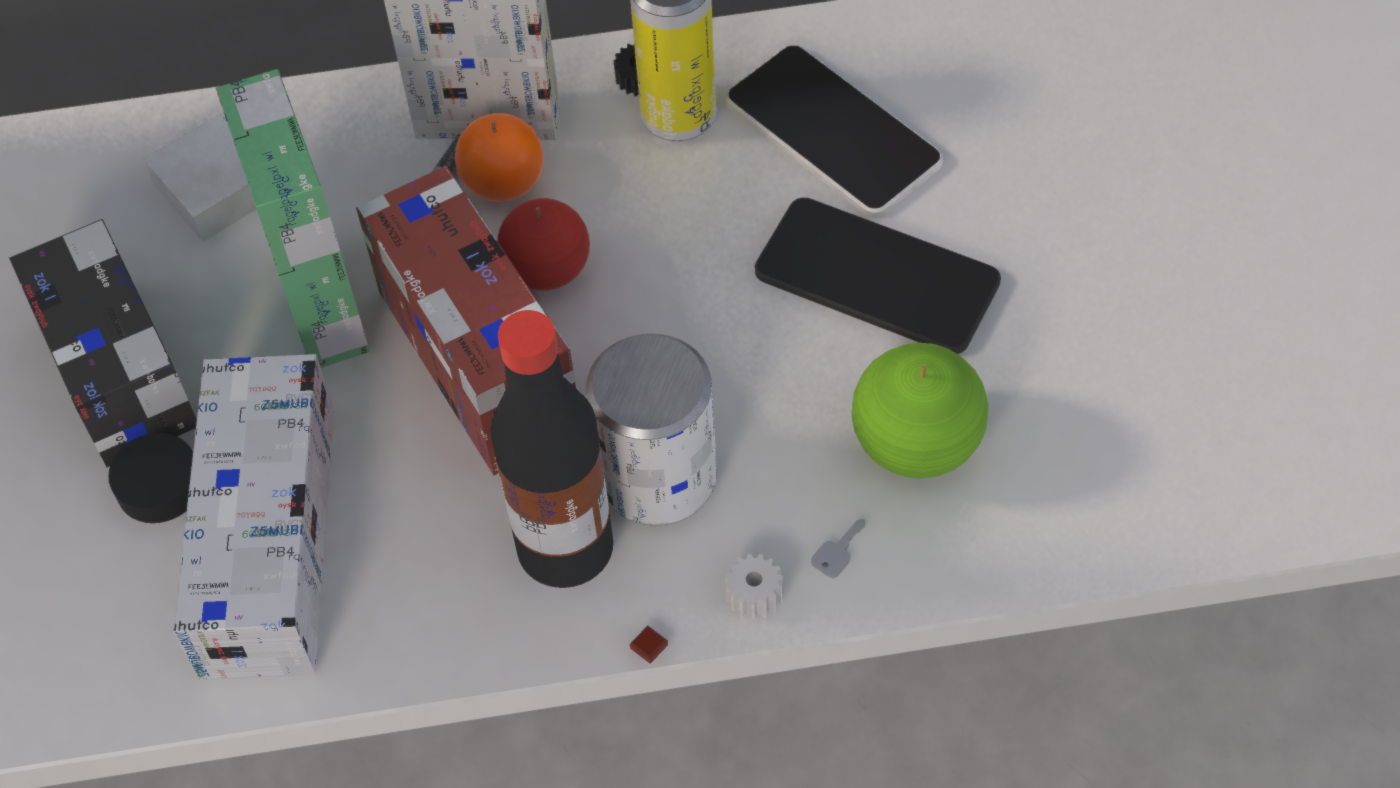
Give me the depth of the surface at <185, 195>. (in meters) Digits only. 1.45
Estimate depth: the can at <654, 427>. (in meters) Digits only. 1.24
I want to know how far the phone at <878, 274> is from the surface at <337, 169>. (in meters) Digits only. 0.39
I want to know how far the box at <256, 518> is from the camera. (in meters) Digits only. 1.27
